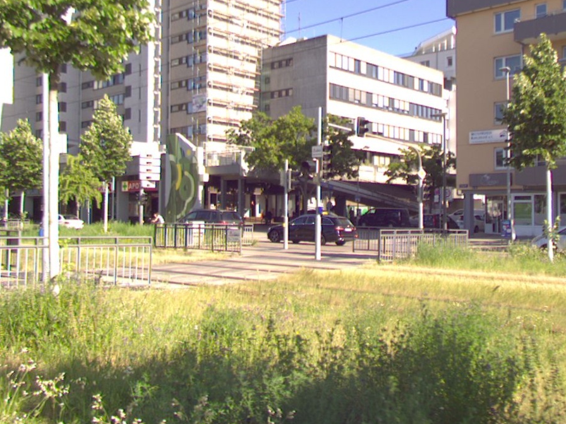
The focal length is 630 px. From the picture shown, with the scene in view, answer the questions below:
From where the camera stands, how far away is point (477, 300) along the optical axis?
34.7ft

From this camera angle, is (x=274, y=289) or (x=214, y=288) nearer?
(x=274, y=289)

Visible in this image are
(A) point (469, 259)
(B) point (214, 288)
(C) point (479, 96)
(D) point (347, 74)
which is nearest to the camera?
(B) point (214, 288)

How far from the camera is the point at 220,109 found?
7404 cm

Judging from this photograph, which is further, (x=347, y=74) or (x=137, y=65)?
(x=137, y=65)

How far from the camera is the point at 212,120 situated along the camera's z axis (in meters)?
73.1

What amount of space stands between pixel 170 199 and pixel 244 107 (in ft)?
77.5

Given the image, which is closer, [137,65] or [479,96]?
[479,96]

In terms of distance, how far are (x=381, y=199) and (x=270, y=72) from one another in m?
22.0

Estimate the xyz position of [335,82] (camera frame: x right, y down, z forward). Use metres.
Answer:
(5.99, -14.48, 71.58)

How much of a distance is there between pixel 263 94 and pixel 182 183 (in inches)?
1014

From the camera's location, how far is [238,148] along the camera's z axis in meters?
62.3

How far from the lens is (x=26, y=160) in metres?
35.8

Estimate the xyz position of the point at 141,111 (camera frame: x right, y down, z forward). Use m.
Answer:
(-17.25, -11.96, 77.39)

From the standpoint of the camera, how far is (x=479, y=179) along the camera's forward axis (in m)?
39.0

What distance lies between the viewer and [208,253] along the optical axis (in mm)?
20430

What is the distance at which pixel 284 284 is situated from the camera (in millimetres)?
12318

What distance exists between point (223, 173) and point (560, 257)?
37.3 m

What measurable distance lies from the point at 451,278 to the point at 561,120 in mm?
5912

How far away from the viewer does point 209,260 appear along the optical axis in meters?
19.3

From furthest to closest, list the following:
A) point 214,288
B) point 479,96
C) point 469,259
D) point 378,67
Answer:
point 378,67
point 479,96
point 469,259
point 214,288

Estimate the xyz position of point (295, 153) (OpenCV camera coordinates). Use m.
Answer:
(1.05, -4.50, 49.86)

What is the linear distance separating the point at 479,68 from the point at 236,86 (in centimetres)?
4019
